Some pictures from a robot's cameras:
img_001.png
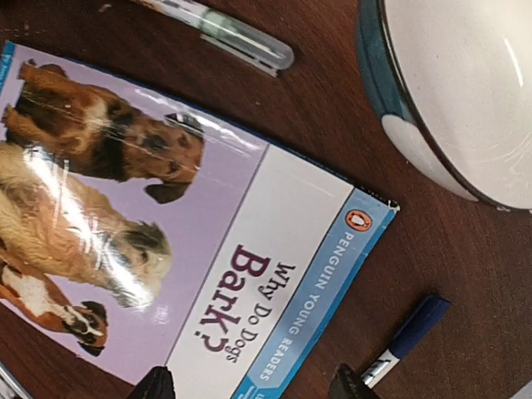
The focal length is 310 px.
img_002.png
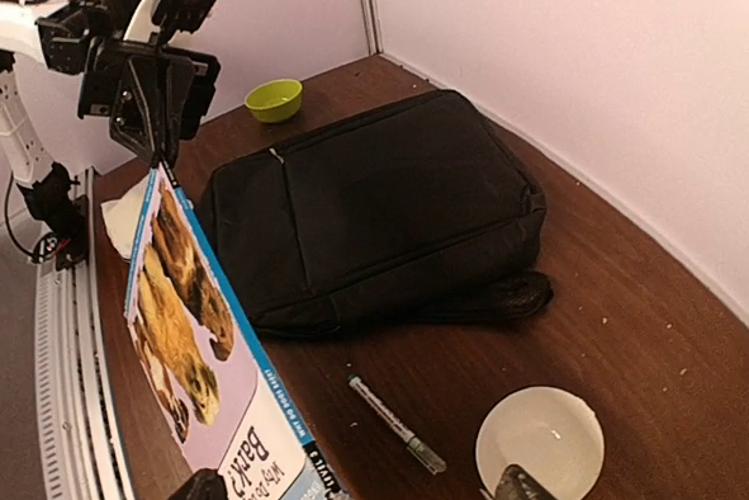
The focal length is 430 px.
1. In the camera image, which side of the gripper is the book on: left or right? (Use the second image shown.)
Left
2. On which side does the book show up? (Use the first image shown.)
Left
